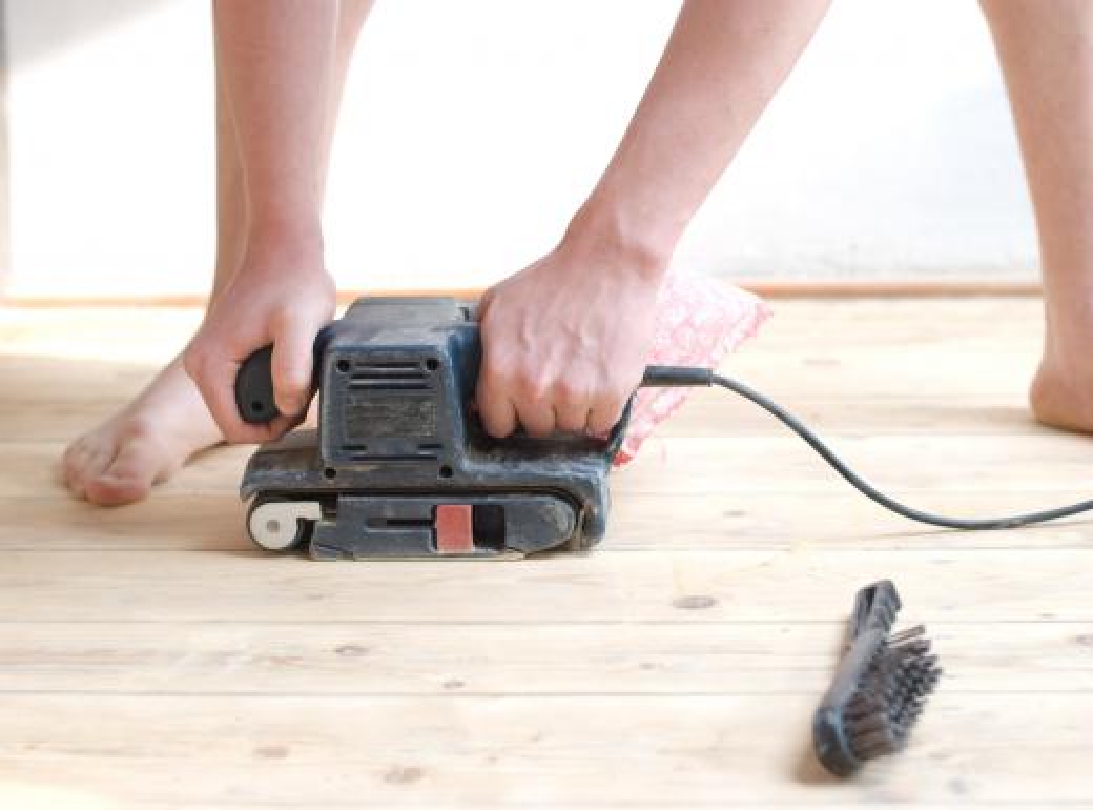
Estimate the camera's range to the spot at (423, 484). In m, please. Answer: It's 1.95 m away.
Depth reading at the brush bristles (m)? Answer: About 1.65 m from the camera.
What's the z-distance of the pink patterned cloth from the camera (m)? Answer: The depth is 2.17 m.
Based on this photo, what's the distance between the black belt sander at (413, 451) and the brush bristles at (892, 695) (m)? Answer: Straight line: 0.44 m.
